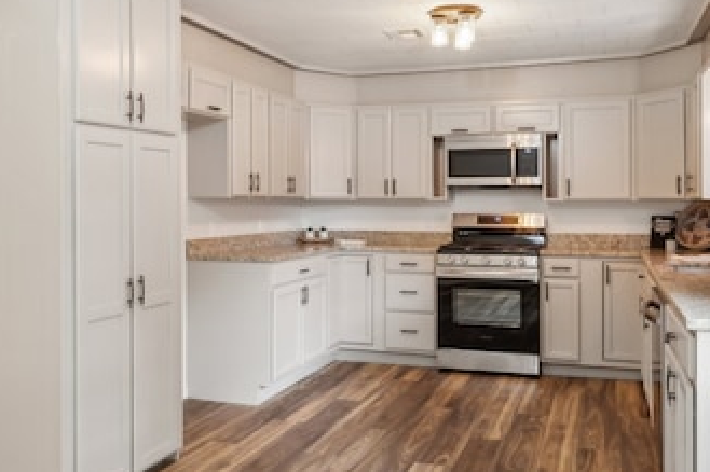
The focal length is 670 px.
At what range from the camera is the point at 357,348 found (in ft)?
18.0

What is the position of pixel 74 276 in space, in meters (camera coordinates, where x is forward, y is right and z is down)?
(2.78, -1.12, 0.17)

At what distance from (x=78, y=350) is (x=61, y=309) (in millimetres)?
191

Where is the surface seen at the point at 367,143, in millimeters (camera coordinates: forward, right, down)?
(5631, 120, -780)

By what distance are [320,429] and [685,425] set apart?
2205mm

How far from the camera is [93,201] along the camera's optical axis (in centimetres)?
287

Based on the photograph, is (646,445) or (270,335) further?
(270,335)

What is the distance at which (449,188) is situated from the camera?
554cm

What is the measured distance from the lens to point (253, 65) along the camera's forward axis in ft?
16.1

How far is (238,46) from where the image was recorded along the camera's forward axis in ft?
15.5

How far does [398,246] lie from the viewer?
5.69 metres

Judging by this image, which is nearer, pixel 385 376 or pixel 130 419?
pixel 130 419

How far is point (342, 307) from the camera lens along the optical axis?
17.9ft

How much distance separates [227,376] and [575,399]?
2291mm

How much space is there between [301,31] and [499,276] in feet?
7.34

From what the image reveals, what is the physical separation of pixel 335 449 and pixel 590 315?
89.5 inches

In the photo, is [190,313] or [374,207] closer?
[190,313]

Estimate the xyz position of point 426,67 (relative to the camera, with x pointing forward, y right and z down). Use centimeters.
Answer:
(549, 60, -139)

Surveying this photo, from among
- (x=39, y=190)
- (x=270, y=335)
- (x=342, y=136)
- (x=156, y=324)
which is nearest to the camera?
(x=39, y=190)

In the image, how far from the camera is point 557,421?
3.88 meters

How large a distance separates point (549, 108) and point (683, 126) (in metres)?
0.98

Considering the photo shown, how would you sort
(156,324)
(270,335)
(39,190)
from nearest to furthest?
(39,190) → (156,324) → (270,335)

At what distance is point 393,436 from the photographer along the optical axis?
12.2 ft
